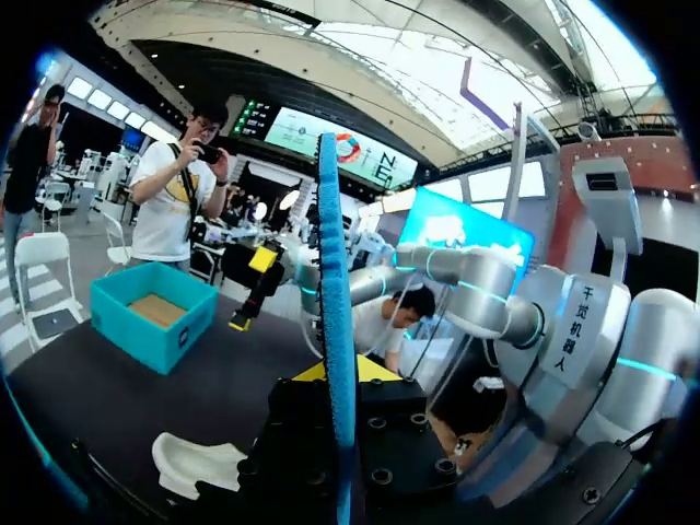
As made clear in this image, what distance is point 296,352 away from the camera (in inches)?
32.41

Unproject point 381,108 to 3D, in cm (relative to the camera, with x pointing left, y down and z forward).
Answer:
(-84.9, -405.9, 486.3)

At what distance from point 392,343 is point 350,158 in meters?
6.55

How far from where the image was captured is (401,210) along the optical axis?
252.15 inches

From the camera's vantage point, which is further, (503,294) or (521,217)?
(521,217)

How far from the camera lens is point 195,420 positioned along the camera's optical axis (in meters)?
0.33

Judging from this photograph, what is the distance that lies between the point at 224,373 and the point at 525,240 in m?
2.00

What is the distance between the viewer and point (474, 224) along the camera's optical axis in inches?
60.49

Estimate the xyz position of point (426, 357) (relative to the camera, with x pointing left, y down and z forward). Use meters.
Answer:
(-0.700, 0.801, 1.886)

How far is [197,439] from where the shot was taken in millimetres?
285

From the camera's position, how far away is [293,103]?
561.9 centimetres

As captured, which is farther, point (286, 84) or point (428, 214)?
point (286, 84)

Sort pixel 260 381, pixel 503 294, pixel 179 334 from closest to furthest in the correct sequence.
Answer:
pixel 503 294, pixel 179 334, pixel 260 381

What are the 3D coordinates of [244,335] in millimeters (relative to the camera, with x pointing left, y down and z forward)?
(384, 250, 774)

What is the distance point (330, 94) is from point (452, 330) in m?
6.00

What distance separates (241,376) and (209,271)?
118.68 inches

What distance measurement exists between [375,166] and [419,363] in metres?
6.28

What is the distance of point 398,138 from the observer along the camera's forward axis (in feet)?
19.08

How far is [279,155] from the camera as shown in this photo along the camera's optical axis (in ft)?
21.85

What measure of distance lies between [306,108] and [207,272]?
18.338 feet

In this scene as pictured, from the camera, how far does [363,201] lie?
752.9 centimetres

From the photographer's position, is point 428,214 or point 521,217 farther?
point 521,217

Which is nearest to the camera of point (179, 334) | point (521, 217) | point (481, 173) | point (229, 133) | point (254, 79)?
point (179, 334)
